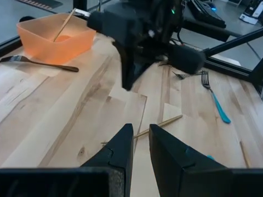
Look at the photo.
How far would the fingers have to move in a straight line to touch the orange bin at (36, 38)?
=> around 0.400 m
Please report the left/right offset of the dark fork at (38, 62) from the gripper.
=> left by 0.225 m
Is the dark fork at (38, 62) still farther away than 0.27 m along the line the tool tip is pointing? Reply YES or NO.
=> YES
